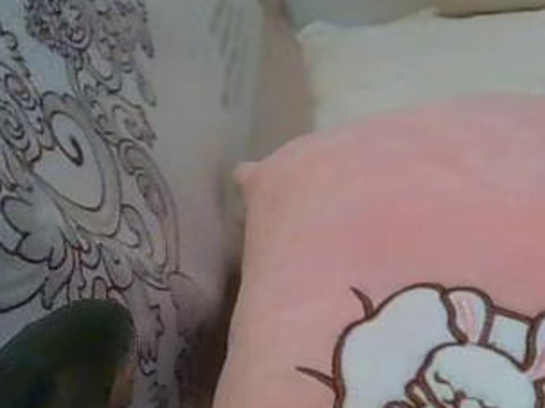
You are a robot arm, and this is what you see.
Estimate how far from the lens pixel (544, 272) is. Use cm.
about 24 cm

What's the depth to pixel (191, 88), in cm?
about 46 cm

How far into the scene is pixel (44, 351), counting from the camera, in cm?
about 8 cm

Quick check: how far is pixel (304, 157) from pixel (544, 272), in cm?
about 20 cm

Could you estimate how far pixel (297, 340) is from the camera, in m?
about 0.24 m

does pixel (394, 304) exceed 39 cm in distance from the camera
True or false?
false

